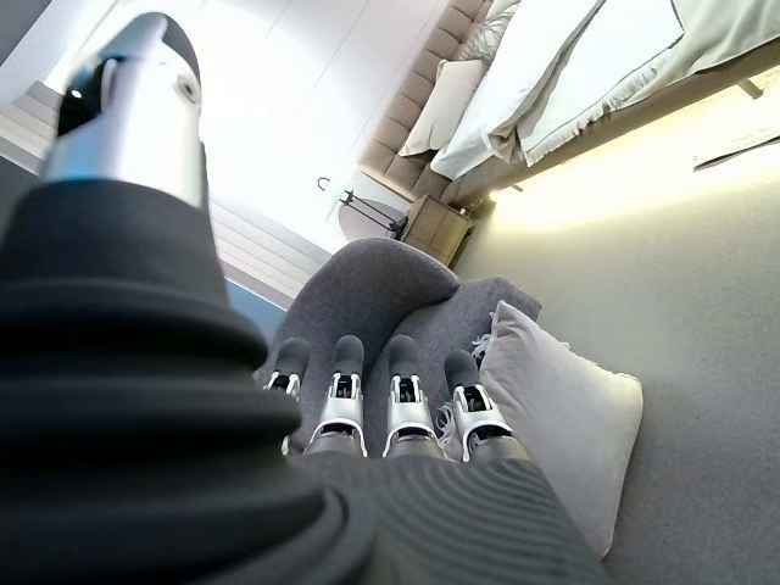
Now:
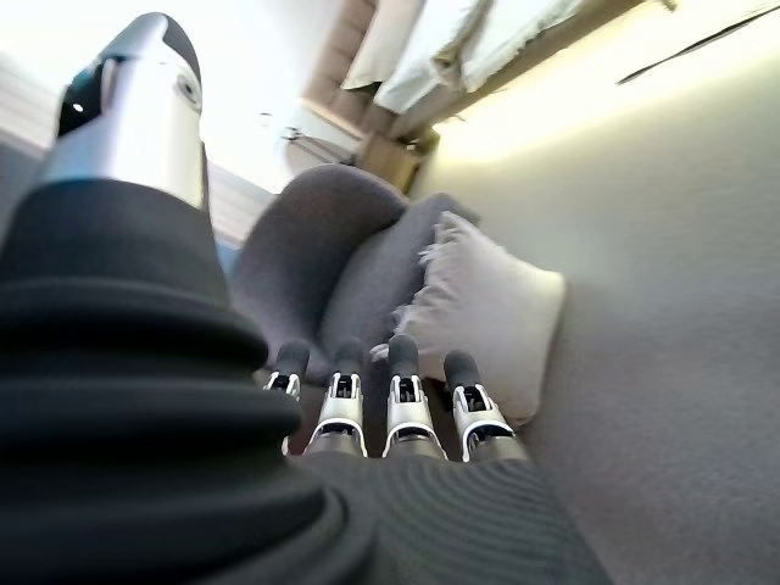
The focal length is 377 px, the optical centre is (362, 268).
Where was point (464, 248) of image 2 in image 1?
[523, 345]
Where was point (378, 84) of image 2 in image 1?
[434, 152]
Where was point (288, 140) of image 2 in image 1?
[343, 203]
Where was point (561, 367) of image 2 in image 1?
[641, 498]
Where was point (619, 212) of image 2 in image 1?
[708, 314]
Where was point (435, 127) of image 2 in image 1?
[490, 194]
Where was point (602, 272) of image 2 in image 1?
[690, 385]
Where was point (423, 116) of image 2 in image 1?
[478, 184]
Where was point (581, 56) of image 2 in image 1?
[653, 138]
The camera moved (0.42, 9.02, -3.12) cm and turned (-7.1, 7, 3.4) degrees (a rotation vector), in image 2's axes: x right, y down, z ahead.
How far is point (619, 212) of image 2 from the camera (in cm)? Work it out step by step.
Match in image 1: (708, 314)
Lens distortion: too large to triangulate
Estimated depth ≈ 98.8 cm
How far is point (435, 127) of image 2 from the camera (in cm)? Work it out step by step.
Match in image 1: (490, 194)
Lens distortion: small
Without the rotation = (490, 194) rotated by (7.1, -7, -3.4) degrees = (438, 141)
Disparity in y = 141 − 127 = 14 px
Pixels from centre = 141 − 268 = -127 px
Depth = (focal length × move down − pixels from centre × move ahead) ÷ disparity = (377 × 9.02 − (-127) × (-3.12)) ÷ 14 = (3400.54 − 396.24) ÷ 14 = 3004.3 ÷ 14 = 214.6 cm
